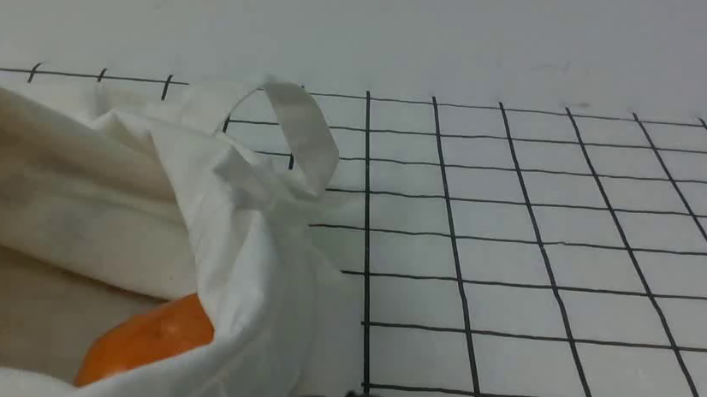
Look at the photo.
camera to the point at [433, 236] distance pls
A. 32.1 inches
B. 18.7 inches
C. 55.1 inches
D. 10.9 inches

B

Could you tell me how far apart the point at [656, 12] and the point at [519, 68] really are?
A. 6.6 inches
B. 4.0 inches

B

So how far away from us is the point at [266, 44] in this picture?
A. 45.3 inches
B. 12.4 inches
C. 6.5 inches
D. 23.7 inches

D

